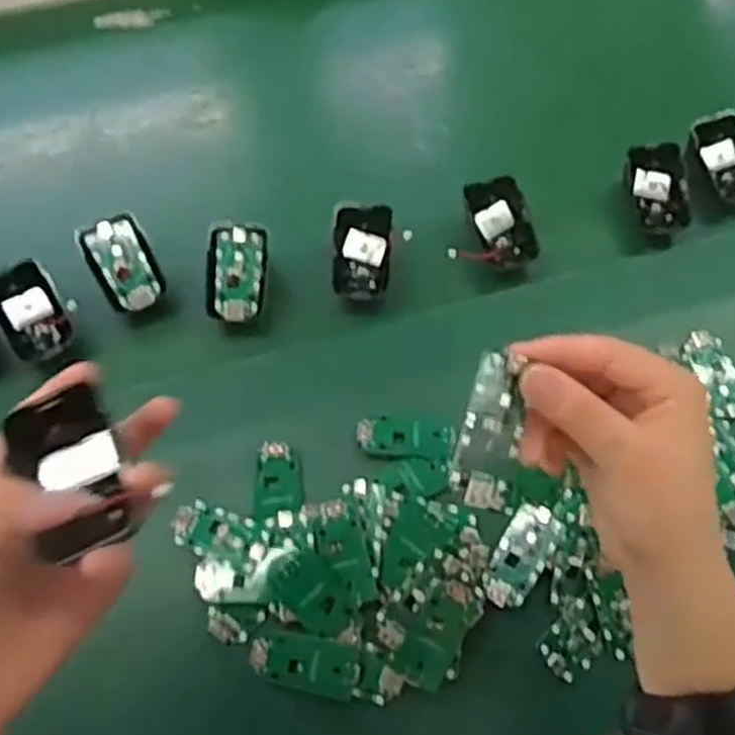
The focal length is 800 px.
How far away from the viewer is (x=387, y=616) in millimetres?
486

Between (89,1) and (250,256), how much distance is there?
332mm

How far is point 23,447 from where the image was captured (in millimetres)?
334

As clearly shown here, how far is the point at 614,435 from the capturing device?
328 millimetres

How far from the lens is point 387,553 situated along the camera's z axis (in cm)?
50.1

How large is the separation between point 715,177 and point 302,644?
46.0cm

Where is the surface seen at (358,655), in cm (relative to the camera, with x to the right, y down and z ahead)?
(-0.5, 17.2, 48.1)

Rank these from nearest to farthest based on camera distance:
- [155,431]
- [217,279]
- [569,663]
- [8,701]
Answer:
[8,701]
[155,431]
[569,663]
[217,279]

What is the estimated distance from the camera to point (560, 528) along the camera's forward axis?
503 millimetres

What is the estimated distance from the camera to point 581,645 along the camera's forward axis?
1.582ft

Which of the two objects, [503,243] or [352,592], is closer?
[352,592]

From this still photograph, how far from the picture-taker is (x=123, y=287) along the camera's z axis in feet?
1.91

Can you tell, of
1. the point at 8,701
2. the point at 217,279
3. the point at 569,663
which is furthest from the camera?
the point at 217,279

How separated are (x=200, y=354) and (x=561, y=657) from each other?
0.33 meters

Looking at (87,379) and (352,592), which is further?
(352,592)

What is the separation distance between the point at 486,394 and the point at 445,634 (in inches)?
8.24

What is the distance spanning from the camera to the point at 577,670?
47.8 centimetres

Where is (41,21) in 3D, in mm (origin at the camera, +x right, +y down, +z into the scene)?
(-293, -313, 748)

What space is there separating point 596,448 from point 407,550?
0.20 m

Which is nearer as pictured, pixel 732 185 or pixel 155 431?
pixel 155 431

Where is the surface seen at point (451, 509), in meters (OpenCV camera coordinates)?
(0.054, 0.091, 0.515)

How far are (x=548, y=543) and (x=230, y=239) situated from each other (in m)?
0.30

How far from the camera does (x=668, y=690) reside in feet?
1.19
